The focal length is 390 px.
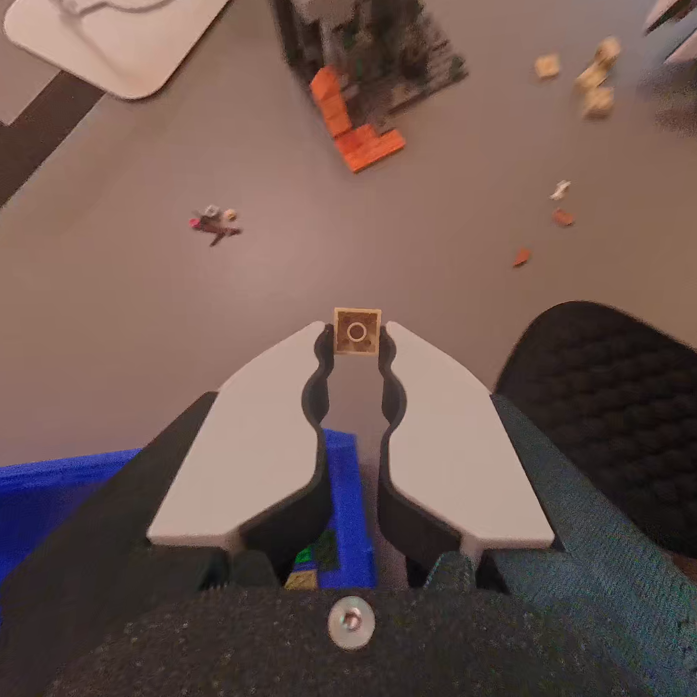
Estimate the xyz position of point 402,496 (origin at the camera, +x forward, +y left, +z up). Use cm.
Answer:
(6.9, -1.0, -2.7)

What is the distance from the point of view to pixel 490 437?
81 mm

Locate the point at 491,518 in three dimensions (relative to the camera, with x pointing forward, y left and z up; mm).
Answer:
(65, -25, -29)

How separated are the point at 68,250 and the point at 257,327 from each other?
0.545 ft

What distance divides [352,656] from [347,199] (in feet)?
1.010

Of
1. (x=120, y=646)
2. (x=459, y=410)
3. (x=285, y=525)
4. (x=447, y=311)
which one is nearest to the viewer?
(x=120, y=646)

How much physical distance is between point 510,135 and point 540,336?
17.2 cm

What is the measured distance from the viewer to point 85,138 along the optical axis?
334mm

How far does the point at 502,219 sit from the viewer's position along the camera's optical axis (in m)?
0.301

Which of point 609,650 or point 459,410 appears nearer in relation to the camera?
point 609,650

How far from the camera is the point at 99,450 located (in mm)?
280

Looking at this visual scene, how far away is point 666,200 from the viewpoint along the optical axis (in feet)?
0.973

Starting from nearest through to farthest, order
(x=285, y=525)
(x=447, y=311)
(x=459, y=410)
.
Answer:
(x=285, y=525) < (x=459, y=410) < (x=447, y=311)

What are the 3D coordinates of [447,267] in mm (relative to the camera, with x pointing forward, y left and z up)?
(296, -77, 61)

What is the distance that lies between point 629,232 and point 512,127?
125 millimetres

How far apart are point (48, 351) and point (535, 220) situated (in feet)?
1.263

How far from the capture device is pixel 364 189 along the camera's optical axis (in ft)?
1.025

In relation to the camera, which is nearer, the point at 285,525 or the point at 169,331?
the point at 285,525

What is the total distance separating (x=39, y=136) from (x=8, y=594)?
1.129ft

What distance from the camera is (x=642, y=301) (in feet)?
0.927

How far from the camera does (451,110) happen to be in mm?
322

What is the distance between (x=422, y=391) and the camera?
0.310ft

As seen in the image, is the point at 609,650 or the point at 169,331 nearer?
the point at 609,650
